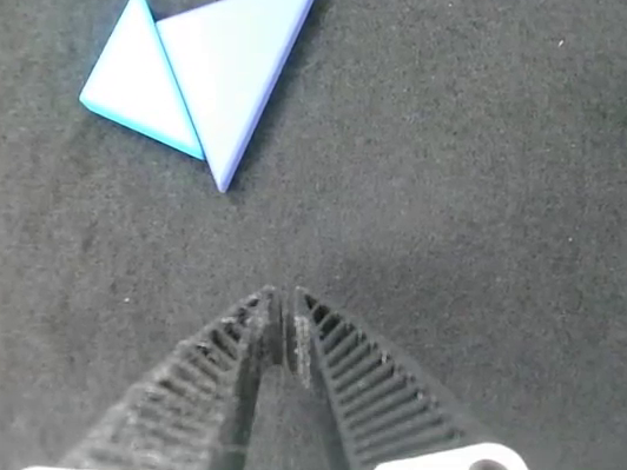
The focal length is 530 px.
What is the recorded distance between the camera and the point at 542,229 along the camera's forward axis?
156 mm

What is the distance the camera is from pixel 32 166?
0.151 m

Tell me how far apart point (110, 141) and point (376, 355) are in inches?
3.82

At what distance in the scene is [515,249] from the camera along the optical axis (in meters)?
0.154

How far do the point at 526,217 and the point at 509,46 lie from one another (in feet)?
0.174

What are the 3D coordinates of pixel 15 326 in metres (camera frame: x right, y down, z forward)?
(-0.079, 0.024, 0.146)

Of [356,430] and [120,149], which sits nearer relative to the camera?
[356,430]

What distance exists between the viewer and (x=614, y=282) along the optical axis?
15.5 centimetres

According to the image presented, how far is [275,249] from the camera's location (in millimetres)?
151

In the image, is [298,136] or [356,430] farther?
[298,136]

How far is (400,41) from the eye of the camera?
6.30 inches

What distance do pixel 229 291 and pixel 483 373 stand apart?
0.250 ft

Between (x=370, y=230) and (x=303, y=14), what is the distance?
64 mm

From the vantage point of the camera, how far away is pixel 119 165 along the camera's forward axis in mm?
152

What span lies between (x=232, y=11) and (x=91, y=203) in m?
0.066

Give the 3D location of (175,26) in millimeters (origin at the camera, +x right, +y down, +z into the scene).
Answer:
(-37, -57, 148)

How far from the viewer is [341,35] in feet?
0.522

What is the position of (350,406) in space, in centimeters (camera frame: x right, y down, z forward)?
(0.7, 3.1, 9.4)

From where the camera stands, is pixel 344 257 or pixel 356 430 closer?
pixel 356 430

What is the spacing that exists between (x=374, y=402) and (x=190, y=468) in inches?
1.30

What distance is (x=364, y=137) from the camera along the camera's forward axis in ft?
0.512
